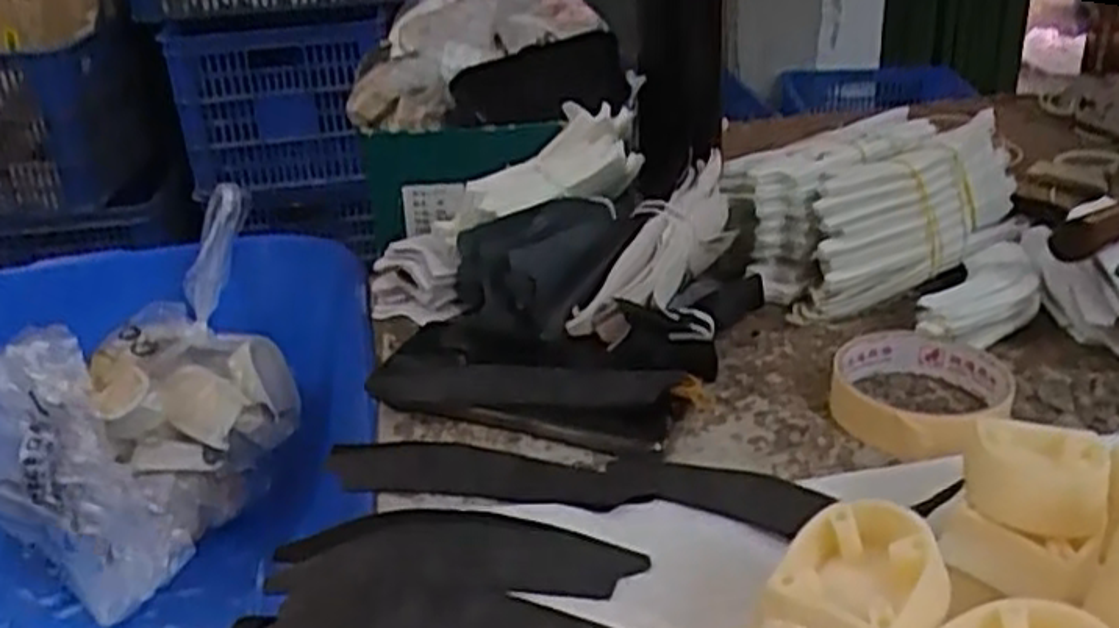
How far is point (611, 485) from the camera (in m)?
0.452
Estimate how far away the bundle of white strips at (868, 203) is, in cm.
64.3
